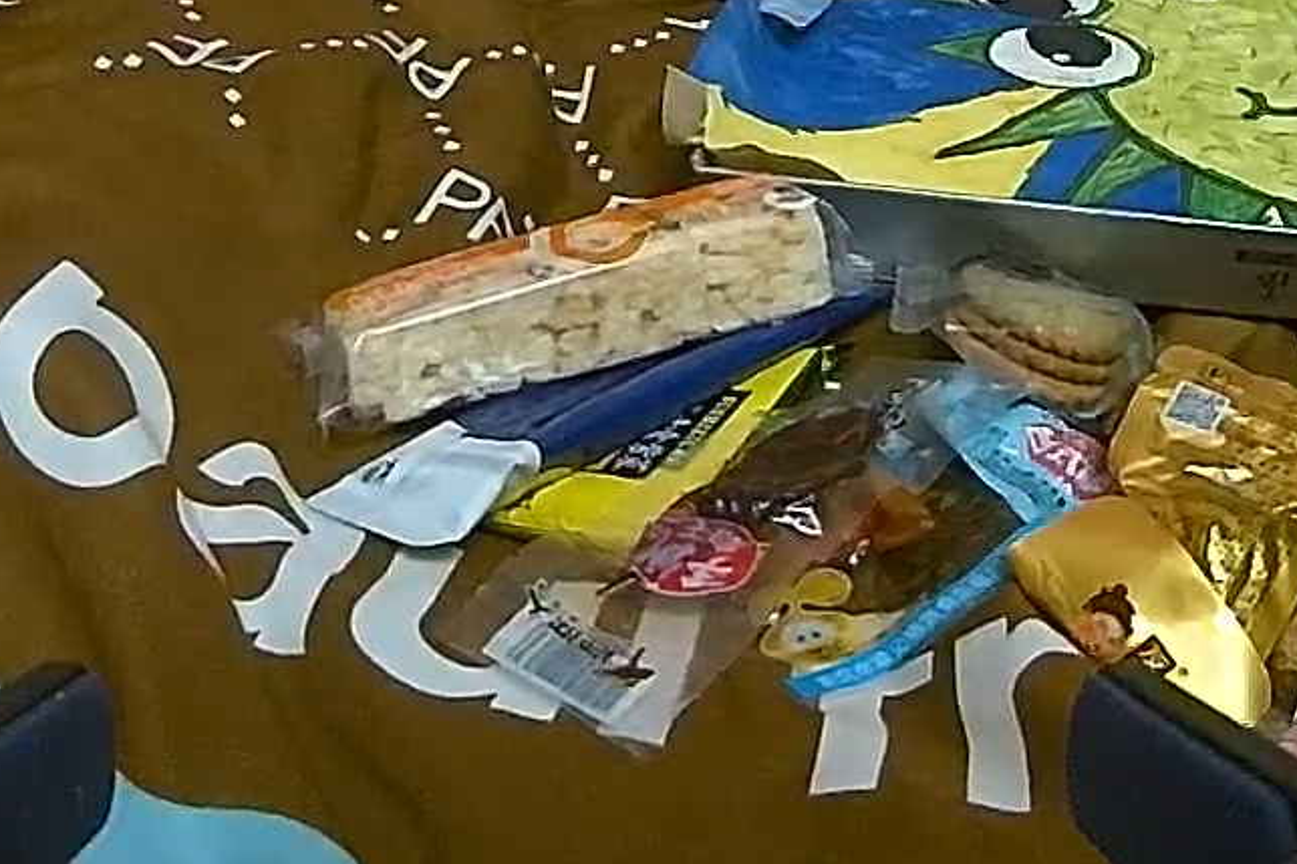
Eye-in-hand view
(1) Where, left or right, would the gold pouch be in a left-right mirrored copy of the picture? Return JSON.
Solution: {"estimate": "left"}
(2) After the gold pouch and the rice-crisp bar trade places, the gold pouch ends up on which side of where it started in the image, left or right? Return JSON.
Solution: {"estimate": "left"}
